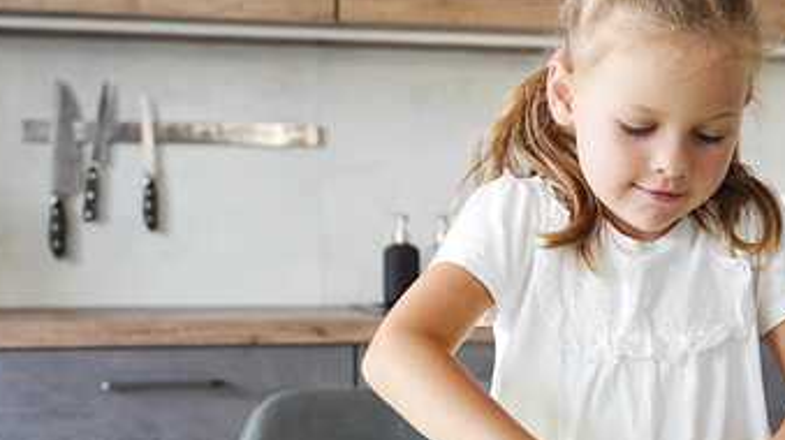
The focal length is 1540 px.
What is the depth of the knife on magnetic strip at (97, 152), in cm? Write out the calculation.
Edges: (110, 82), (87, 223)
True span ≈ 26.5 cm
Apparent span = √((110 − 87)² + (223 − 82)²) = 143 px
Distance from the camera = focal length × true span / apparent span = 1540 × 26.5 / 143 = 285.4 cm
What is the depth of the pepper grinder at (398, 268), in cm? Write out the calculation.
Edges: (398, 215), (395, 303)
True span ≈ 16.0 cm
Apparent span = √((398 − 395)² + (303 − 215)²) = 88 px
Distance from the camera = focal length × true span / apparent span = 1540 × 16.0 / 88 = 280.0 cm
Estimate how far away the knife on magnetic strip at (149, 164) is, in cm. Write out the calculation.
Edges: (149, 97), (151, 232)
True span ≈ 25.4 cm
Apparent span = √((151 − 149)² + (232 − 97)²) = 135 px
Distance from the camera = focal length × true span / apparent span = 1540 × 25.4 / 135 = 289.7 cm
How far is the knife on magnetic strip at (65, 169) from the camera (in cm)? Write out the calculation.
Edges: (70, 85), (59, 259)
True span ≈ 32.2 cm
Apparent span = √((70 − 59)² + (259 − 85)²) = 174 px
Distance from the camera = focal length × true span / apparent span = 1540 × 32.2 / 174 = 285.0 cm
